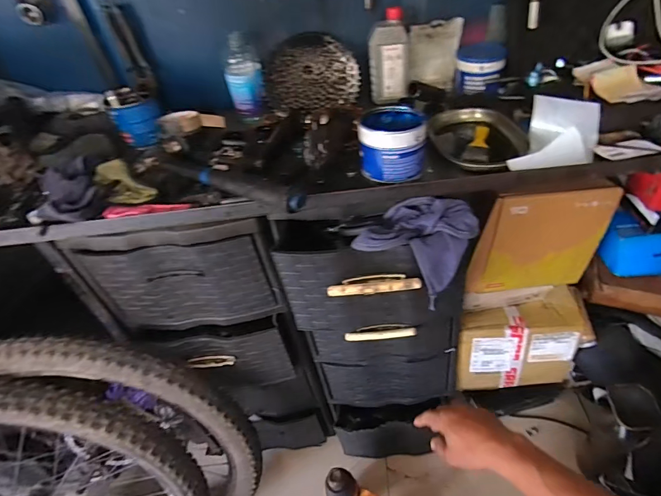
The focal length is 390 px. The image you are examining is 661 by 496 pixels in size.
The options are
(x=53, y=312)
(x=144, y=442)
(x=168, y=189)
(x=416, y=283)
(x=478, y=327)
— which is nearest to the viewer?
(x=416, y=283)

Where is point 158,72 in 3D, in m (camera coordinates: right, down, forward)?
(-0.363, -0.374, 0.867)

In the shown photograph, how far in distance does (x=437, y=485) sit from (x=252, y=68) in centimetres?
111.3

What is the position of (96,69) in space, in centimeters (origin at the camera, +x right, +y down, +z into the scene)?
(-48.5, -37.5, 86.6)

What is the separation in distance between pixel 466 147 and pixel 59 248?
0.70 metres

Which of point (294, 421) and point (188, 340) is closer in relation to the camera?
point (188, 340)

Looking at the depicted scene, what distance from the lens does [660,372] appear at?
852 mm

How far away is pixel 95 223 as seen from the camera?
619 mm

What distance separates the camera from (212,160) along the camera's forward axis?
0.68 m

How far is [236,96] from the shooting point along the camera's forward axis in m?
0.83

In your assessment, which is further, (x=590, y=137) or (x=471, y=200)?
(x=471, y=200)

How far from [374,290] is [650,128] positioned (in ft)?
1.79

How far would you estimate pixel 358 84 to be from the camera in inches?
31.43

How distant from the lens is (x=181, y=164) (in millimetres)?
691

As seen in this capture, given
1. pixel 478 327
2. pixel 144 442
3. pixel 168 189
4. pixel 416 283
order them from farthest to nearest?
pixel 478 327 > pixel 144 442 > pixel 168 189 > pixel 416 283

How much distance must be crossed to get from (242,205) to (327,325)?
0.844ft

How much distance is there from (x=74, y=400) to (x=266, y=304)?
35.6 cm

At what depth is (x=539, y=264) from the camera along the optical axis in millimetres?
780

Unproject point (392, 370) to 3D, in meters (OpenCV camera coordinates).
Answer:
(0.151, 0.290, 0.908)

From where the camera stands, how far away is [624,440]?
0.78 meters

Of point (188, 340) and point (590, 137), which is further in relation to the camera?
point (188, 340)

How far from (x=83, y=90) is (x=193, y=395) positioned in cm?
67.9

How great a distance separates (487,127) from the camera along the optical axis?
696 millimetres
